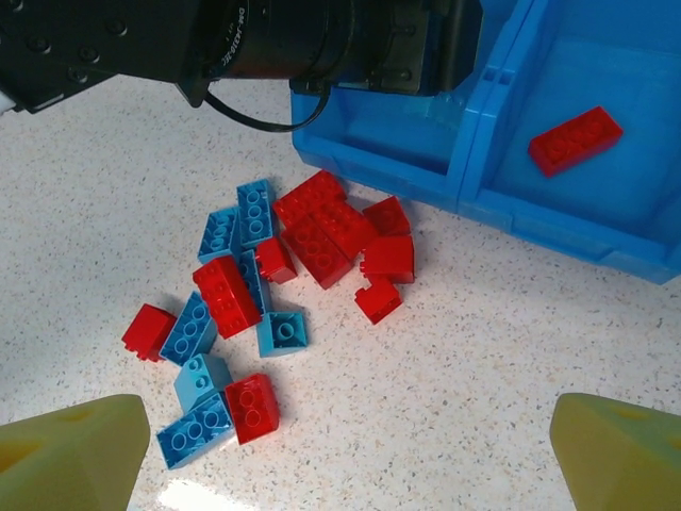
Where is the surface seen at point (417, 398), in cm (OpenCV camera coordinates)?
(5.9, 10.9, 32.7)

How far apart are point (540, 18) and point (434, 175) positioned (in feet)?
0.416

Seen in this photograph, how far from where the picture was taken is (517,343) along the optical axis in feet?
1.062

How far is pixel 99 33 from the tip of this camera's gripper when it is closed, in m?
0.139

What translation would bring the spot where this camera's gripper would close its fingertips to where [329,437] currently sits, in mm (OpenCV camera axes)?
(-12, 107, 239)

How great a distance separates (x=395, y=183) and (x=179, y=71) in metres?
0.220

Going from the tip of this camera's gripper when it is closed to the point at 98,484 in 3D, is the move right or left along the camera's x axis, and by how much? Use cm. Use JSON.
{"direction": "left", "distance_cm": 4.6}

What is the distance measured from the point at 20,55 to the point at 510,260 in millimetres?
330

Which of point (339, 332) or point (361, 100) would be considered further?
point (361, 100)

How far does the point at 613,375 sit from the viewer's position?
11.86 inches

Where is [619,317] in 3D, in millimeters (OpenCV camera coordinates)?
(211, 44, 313)

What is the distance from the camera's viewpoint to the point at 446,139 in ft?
1.279

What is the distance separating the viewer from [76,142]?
20.22 inches

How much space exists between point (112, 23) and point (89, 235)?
15.31 inches

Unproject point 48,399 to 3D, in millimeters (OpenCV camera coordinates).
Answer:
(-286, 136, 401)

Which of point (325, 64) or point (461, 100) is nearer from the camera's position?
point (325, 64)

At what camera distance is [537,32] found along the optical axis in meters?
0.290

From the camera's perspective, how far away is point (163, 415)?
37.0 cm

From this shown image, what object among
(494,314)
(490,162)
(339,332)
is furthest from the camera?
(339,332)

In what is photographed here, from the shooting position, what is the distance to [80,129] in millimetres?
520

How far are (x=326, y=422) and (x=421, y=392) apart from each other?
81mm

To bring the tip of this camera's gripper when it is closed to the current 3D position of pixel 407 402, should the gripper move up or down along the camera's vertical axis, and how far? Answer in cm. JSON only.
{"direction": "down", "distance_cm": 7.8}

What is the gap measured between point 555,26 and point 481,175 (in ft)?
0.632

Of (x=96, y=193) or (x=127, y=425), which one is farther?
(x=96, y=193)

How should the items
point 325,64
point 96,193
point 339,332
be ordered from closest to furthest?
point 325,64 < point 339,332 < point 96,193

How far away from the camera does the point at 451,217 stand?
14.55 inches

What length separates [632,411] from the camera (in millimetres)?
80
